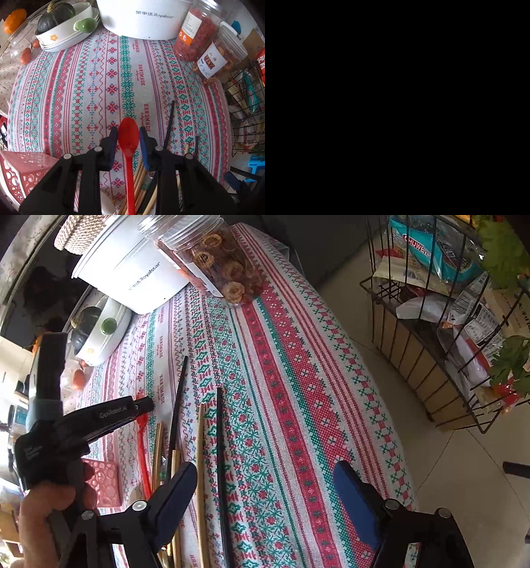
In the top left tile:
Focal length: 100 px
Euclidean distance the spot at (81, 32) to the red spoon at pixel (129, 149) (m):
0.225
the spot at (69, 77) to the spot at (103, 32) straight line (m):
0.136
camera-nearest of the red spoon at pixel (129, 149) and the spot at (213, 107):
red spoon at pixel (129, 149)
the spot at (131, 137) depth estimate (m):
0.122
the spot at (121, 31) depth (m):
0.167
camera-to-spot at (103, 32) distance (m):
0.195
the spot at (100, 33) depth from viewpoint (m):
0.195
